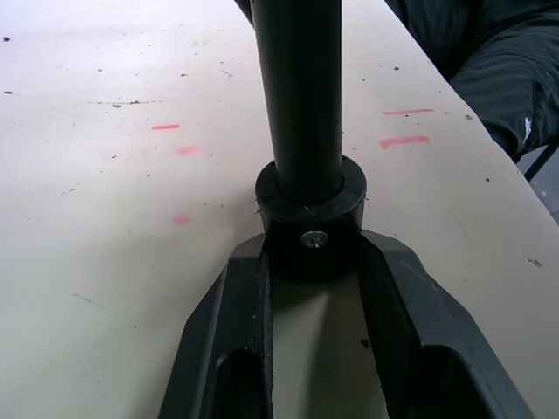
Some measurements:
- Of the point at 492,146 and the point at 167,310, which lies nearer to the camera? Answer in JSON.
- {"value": "point at 167,310"}
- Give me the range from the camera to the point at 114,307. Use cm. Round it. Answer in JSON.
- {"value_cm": 9}
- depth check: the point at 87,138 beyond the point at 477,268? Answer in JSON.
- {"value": true}
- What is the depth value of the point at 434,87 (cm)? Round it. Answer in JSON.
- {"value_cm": 17}
